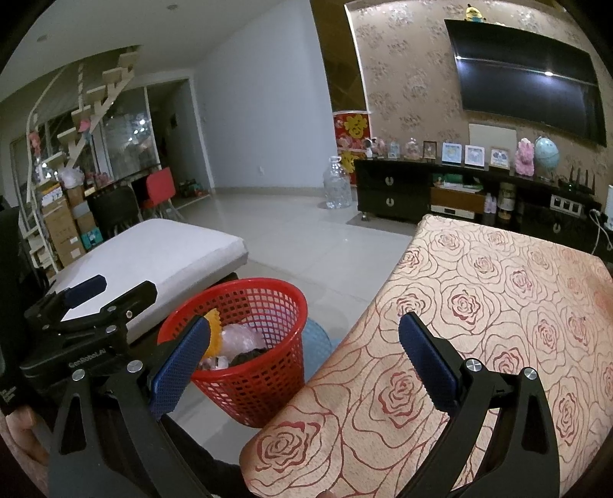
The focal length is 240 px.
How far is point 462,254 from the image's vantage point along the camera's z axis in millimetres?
433

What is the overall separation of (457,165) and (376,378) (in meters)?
1.32

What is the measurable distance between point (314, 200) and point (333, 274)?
1.24 meters

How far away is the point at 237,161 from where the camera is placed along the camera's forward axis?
2905mm

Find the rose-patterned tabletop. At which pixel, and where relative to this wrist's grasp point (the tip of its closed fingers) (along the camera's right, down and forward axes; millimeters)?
(498, 306), offset (321, 53, 158)

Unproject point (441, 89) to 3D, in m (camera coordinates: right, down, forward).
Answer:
(0.963, -1.148, 1.158)

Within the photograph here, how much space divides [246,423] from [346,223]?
58.96 inches

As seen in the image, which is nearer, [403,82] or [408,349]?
[408,349]

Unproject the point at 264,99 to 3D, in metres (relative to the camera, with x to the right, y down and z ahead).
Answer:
(-0.438, -1.664, 2.168)

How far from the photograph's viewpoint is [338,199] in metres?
1.94

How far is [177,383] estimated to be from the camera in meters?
0.07

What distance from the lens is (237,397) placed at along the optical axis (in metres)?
0.23

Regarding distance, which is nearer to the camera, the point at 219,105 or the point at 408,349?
the point at 408,349

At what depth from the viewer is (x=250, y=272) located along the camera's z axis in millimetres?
1296

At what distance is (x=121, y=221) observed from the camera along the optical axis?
1.81 meters

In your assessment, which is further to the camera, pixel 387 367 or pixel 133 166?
pixel 133 166

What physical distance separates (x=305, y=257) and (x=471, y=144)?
54.96 inches

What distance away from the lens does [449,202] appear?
3.966 ft
